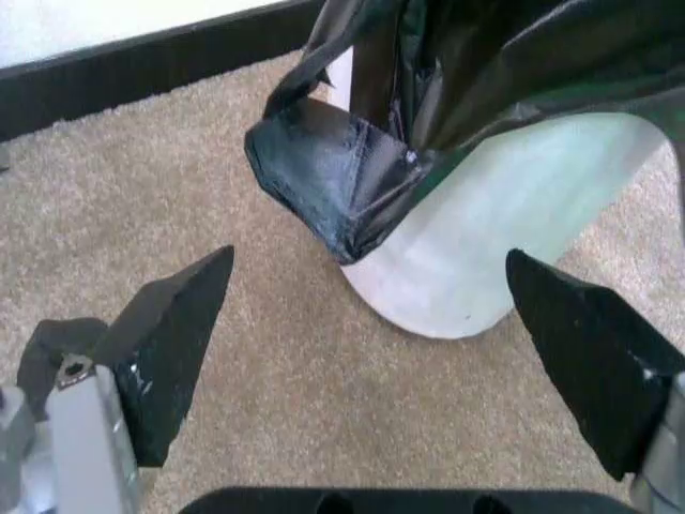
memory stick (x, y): not in this picture
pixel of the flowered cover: can't see any flowered cover
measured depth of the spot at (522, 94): 14 cm
